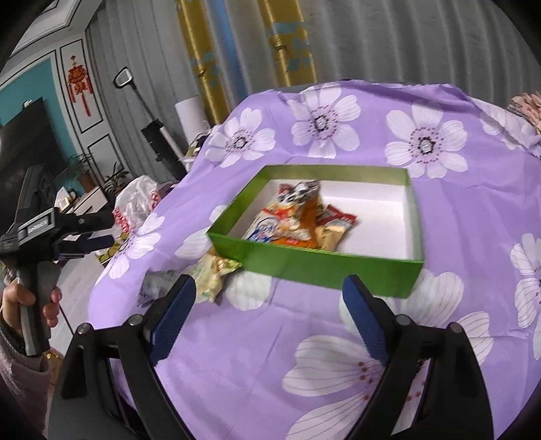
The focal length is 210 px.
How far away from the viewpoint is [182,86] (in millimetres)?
1081

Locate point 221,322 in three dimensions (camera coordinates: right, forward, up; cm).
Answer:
(-6.4, 23.6, -12.8)

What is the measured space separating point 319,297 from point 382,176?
0.23 meters

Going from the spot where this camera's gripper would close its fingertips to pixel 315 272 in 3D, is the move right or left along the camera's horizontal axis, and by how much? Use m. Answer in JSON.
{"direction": "right", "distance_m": 0.049}

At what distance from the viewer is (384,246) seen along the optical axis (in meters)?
0.27

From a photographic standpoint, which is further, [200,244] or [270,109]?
[270,109]

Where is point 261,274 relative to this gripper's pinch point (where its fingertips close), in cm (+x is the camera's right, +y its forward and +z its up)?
(-1.6, 15.7, -3.8)

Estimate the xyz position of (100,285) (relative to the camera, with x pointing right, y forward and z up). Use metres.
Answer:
(-0.374, 0.323, -0.139)

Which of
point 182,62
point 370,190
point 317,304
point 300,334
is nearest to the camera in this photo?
point 300,334

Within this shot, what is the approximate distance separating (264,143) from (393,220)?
1.575 feet

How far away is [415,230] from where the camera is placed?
0.672ft

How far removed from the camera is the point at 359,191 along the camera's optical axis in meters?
0.35

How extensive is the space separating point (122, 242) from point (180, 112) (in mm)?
776

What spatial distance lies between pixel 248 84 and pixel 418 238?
3.531 ft

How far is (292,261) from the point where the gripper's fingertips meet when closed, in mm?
107

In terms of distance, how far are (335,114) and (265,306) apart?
503mm

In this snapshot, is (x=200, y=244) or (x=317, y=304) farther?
(x=200, y=244)

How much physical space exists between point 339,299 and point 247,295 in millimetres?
119

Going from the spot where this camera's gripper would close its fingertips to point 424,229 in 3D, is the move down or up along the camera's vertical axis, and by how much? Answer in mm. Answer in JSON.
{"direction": "up", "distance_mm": 23}

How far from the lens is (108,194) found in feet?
5.54

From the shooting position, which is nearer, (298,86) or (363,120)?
(363,120)

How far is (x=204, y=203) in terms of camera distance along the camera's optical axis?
0.46m

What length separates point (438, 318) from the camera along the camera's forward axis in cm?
16.1

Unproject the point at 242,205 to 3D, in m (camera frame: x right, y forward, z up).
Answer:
(-0.049, 0.343, 0.026)

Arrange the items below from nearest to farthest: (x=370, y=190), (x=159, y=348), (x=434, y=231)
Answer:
(x=159, y=348)
(x=434, y=231)
(x=370, y=190)

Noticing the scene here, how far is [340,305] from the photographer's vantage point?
0.724 feet

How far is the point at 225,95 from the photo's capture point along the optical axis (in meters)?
1.03
